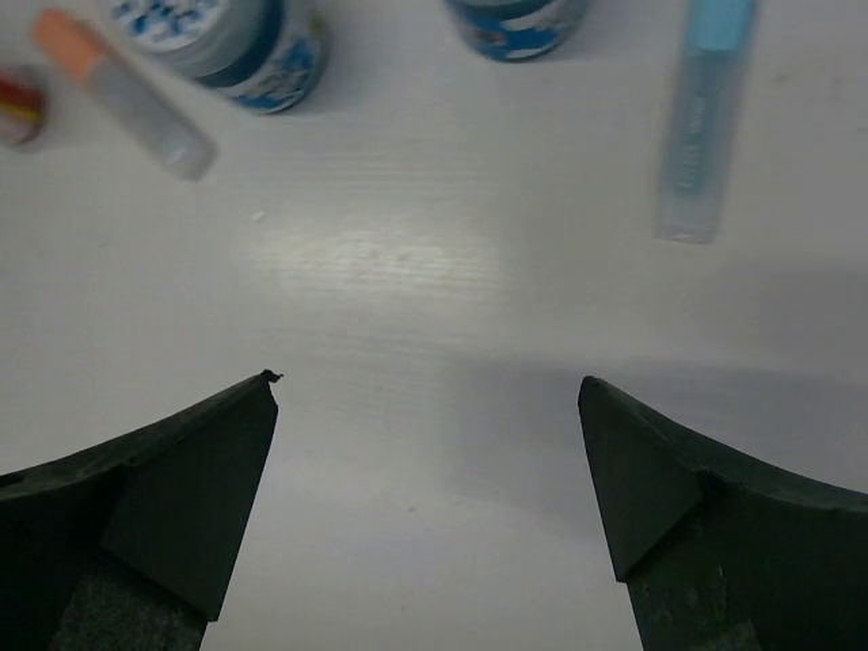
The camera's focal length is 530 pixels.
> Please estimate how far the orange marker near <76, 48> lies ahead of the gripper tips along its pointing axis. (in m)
Approximately 0.202 m.
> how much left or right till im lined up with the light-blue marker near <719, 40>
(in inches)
Right by 4.4 in.
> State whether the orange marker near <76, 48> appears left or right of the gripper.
Left.
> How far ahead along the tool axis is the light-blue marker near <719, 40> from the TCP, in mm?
Approximately 136 mm.
